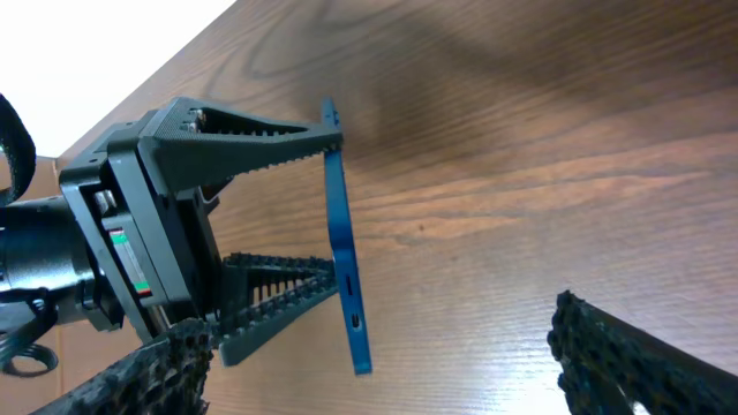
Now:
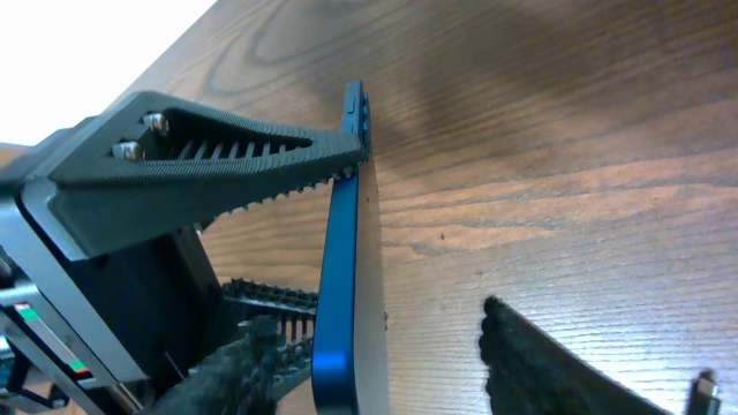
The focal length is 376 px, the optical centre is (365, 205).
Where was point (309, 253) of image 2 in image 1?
[301, 247]
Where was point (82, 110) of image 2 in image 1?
[82, 120]
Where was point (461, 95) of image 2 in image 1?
[436, 103]
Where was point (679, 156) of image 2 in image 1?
[614, 152]
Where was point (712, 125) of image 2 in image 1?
[638, 126]
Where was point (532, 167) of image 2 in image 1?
[496, 165]
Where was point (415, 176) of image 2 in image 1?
[397, 176]
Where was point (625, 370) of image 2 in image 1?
hidden
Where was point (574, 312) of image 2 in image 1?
[534, 289]
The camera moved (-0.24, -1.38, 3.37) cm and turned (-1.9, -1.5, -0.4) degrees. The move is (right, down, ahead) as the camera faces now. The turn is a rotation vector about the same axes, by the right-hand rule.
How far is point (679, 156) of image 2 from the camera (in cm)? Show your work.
In image 1: (614, 152)
Lens distortion: small
Without the rotation = (614, 152) rotated by (1.9, 1.5, 0.4) degrees = (630, 140)
Disparity in x = 630 - 679 = -49 px
Pixels from centre = 630 - 365 = 265 px
Depth = (focal length · move right - pixels from centre · move ahead) / disparity = (376 · (-0.24) - 265 · 3.37) / (-49) = (-90.24 - 893.05) / (-49) = -983.29 / (-49) = 20.1 cm
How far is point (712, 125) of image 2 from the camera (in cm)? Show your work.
In image 1: (638, 126)
Lens distortion: small
Without the rotation = (638, 126) rotated by (1.9, 1.5, 0.4) degrees = (656, 113)
Disparity in x = 656 - 712 = -56 px
Pixels from centre = 656 - 365 = 291 px
Depth = (focal length · move right - pixels from centre · move ahead) / disparity = (376 · (-0.24) - 291 · 3.37) / (-56) = (-90.24 - 980.67) / (-56) = -1070.91 / (-56) = 19.1 cm
